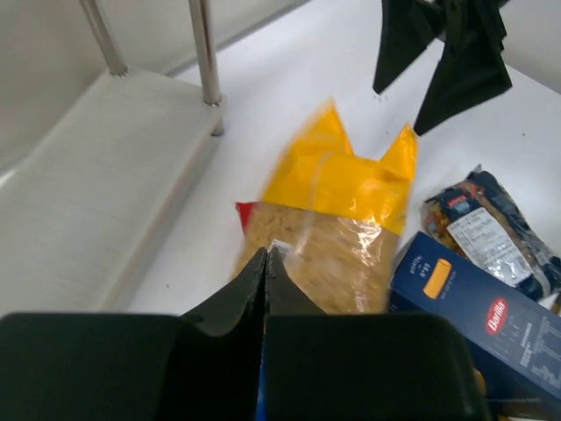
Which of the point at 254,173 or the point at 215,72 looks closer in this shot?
the point at 215,72

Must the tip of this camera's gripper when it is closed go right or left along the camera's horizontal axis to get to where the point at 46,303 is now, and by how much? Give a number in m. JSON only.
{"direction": "left", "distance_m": 0.241}

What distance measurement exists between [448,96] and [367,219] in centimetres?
12.4

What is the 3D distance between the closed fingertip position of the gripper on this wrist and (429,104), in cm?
22.6

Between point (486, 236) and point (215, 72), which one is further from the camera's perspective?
point (215, 72)

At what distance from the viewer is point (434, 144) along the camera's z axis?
594mm

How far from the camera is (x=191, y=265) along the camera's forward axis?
46.3 cm

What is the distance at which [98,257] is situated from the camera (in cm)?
38.8

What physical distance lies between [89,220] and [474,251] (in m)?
0.480

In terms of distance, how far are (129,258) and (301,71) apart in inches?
18.69

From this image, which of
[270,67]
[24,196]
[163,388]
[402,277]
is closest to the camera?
[163,388]

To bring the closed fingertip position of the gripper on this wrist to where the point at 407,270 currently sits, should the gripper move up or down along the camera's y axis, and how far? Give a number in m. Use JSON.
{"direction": "down", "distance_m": 0.038}

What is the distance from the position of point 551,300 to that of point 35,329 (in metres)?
0.604

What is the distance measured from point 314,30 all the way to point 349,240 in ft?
1.951

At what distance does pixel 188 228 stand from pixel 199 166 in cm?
10.9

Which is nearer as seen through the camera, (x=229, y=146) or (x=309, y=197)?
(x=309, y=197)

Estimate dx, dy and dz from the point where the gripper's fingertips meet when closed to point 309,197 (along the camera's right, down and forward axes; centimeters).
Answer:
(3.4, -3.2, 17.9)

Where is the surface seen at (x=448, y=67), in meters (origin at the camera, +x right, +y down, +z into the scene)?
(0.132, -0.115, 0.267)

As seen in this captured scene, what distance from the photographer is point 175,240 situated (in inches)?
18.83

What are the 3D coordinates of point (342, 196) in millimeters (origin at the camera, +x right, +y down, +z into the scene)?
(57, -16, 319)

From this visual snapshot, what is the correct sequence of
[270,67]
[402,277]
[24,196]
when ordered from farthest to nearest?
[270,67] → [24,196] → [402,277]

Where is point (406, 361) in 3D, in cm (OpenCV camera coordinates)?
(1.1, 1.3, 3.1)

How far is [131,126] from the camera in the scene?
0.483 m

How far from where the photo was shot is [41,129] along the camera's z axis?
531 millimetres

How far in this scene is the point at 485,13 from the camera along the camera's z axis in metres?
0.234

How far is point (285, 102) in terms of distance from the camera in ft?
2.036

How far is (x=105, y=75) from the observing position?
527 millimetres
